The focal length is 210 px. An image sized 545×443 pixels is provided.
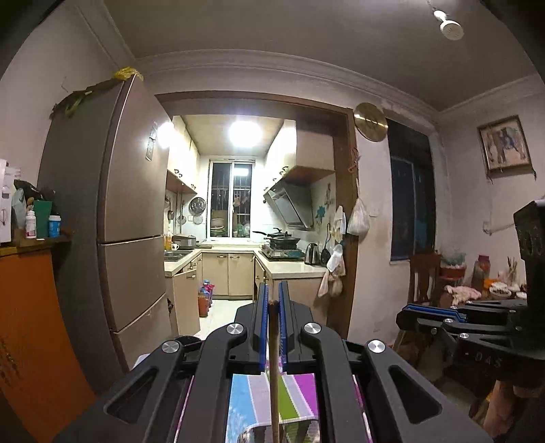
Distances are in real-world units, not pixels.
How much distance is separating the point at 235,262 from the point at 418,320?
118.79 inches

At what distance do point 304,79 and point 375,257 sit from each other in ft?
5.085

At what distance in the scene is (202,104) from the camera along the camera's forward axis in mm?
1320

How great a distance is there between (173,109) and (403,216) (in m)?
2.175

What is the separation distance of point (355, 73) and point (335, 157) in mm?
860

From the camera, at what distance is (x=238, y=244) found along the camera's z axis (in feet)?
11.144

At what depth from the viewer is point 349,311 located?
1479mm

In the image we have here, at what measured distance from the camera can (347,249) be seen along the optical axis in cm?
151.9

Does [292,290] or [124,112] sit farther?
[292,290]

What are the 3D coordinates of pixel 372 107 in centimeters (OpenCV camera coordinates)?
(86.3, -106.4, 141.5)

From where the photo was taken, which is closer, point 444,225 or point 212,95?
point 212,95

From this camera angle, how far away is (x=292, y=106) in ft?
4.569

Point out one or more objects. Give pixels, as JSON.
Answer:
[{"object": "light wooden chopstick", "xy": [274, 367]}]

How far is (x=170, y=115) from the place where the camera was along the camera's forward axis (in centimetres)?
142.5

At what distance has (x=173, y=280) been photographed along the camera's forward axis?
1543mm

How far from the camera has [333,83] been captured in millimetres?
1400

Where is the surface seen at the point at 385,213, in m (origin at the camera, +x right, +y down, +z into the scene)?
(0.921, -0.154, 1.513)

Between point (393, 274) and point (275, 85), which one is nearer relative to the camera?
point (275, 85)
